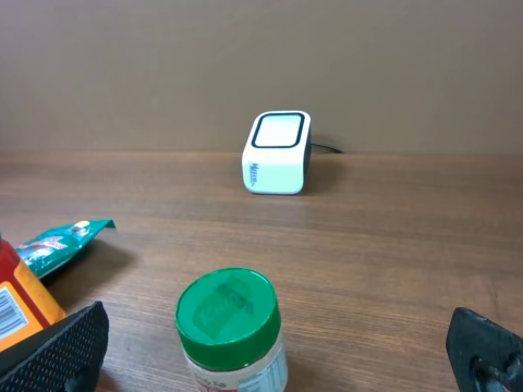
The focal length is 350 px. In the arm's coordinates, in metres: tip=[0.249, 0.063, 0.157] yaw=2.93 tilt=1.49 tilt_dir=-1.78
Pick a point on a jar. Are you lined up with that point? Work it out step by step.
Jar: at (229, 331)
Where the gripper would land if it went straight down: below the image
Error right in the image ≈ -0.037 m
Error up in the image ≈ 0.074 m
Image right, in the arm's axes = (cos(yaw), sin(yaw)) = (cos(2.93), sin(2.93)) = (-0.978, 0.210)
Image up, in the arm's axes = (-sin(yaw), cos(yaw)) = (-0.210, -0.978)
Move = error right · image right + error up · image up = -0.037 · (-0.978, 0.210) + 0.074 · (-0.210, -0.978) = (0.021, -0.080) m
New position = tip + move = (0.249, 0.063) + (0.021, -0.080) = (0.270, -0.017) m
Length of the move = √(0.021² + (-0.080)²) = 0.083 m
Lined up (within 0.02 m)? 0.083 ≥ 0.02, so no
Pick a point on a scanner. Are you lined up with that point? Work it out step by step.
Scanner: at (278, 154)
Where the gripper would land if it went straight down: below the image
Error right in the image ≈ -0.012 m
Error up in the image ≈ 0.400 m
Image right, in the arm's axes = (cos(yaw), sin(yaw)) = (cos(2.93), sin(2.93)) = (-0.978, 0.210)
Image up, in the arm's axes = (-sin(yaw), cos(yaw)) = (-0.210, -0.978)
Move = error right · image right + error up · image up = -0.012 · (-0.978, 0.210) + 0.400 · (-0.210, -0.978) = (-0.072, -0.394) m
New position = tip + move = (0.249, 0.063) + (-0.072, -0.394) = (0.177, -0.331) m
Length of the move = √((-0.072)² + (-0.394)²) = 0.401 m
Lined up (within 0.02 m)? 0.401 ≥ 0.02, so no
